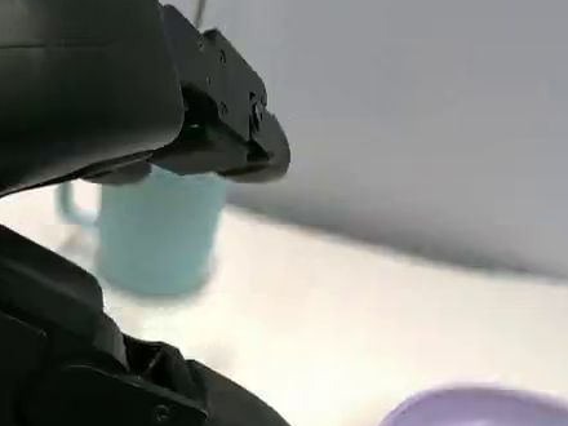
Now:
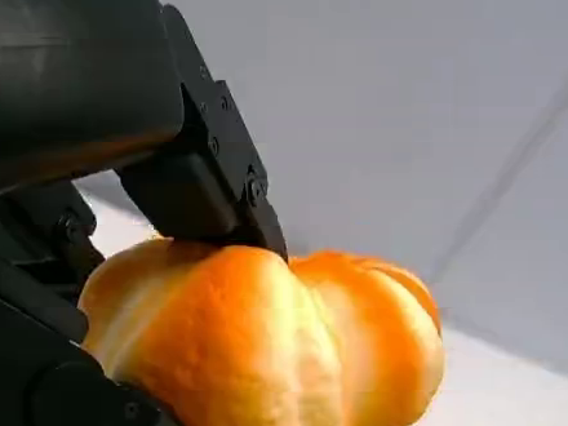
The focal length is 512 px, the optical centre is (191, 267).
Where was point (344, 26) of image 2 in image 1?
[533, 27]
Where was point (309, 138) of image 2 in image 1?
[493, 142]
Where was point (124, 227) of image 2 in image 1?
[317, 251]
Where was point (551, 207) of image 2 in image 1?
out of view
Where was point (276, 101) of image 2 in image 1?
[458, 110]
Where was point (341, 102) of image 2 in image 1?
[529, 102]
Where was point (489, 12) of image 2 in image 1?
out of view
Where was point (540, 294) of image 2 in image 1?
out of view
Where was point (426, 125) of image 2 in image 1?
out of view
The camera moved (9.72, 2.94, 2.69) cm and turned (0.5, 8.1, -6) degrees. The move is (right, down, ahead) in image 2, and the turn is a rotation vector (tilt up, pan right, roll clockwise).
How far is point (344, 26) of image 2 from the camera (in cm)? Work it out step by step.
Match in image 1: (533, 27)
Lens distortion: too large to triangulate
Depth by eye ≈ 36.5 cm
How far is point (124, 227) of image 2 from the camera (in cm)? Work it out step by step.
Match in image 1: (317, 251)
Lens distortion: small
With the camera's turn undone = (317, 251) rotated by (-0.5, -8.1, 6) degrees = (243, 265)
Disparity in x = 243 − 124 = 119 px
Pixels from centre = 243 − 191 = 52 px
Depth = (focal length × move right − pixels from centre × move ahead) / disparity = (512 × 9.72 − 52 × 2.69) / 119 = (4976.64 − 139.88) / 119 = 4836.76 / 119 = 40.6 cm
